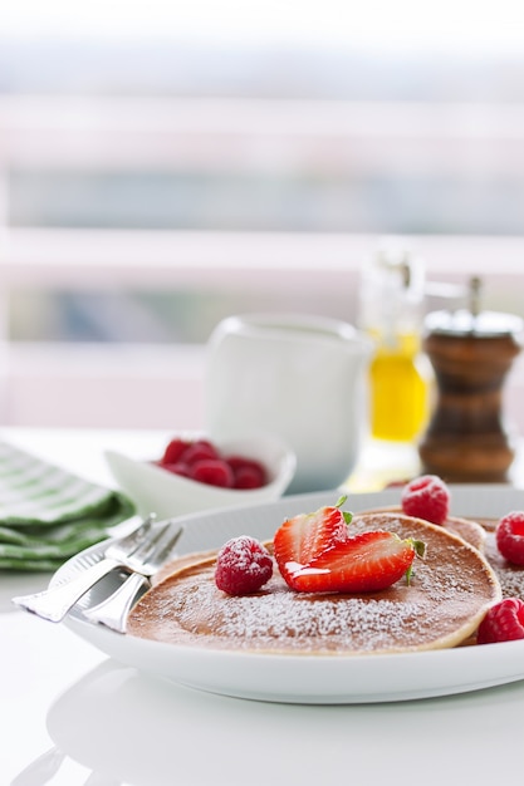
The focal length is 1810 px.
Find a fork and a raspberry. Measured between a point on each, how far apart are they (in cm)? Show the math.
Fork: at (87, 576), depth ≈ 63.0 cm
Raspberry: at (243, 566), depth ≈ 61.2 cm
Gap in the image plane ≈ 5.5 cm
Depth gap = 63.0 − 61.2 = 1.8 cm
Distance = √(gap in the image plane² + depth gap²) = √(5.5² + 1.8²) = 5.8 cm
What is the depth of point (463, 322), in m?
0.905
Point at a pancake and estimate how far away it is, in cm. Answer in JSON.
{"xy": [328, 615], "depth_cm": 58.8}
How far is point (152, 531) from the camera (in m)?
0.719
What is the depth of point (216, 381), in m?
0.911
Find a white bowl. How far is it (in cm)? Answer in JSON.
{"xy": [202, 495], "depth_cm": 79.8}
